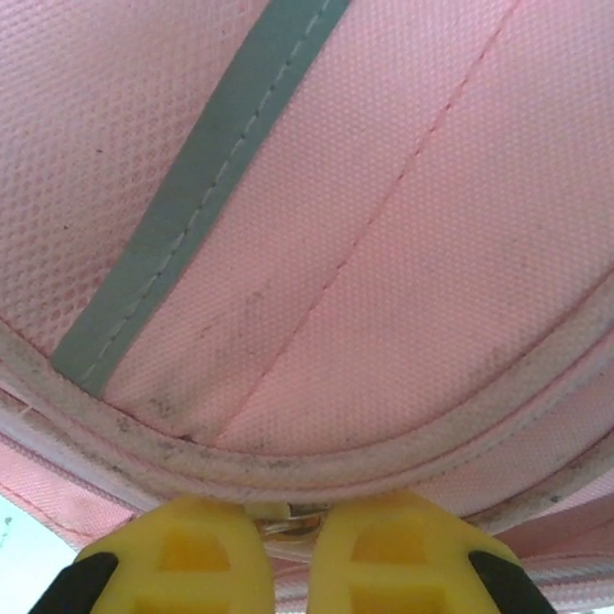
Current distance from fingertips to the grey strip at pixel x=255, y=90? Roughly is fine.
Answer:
About 7 cm straight-line.
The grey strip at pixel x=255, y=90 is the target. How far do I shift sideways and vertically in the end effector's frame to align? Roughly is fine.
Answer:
Go 1 cm to the left and 7 cm up.
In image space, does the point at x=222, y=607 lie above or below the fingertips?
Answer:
The point at x=222, y=607 appears below the fingertips in the image.
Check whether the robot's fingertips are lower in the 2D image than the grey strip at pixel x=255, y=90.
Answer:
Yes.
